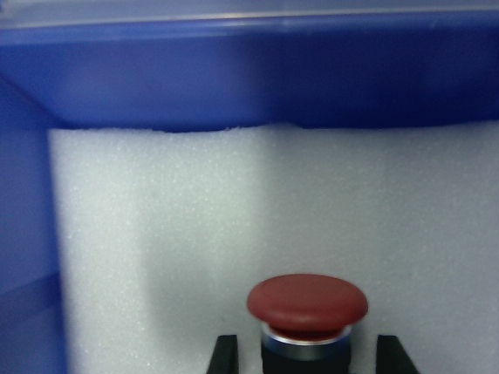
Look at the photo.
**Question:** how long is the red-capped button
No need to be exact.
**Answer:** I'd put the red-capped button at 42 mm.

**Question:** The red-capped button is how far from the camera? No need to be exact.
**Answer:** It's roughly 133 mm from the lens.

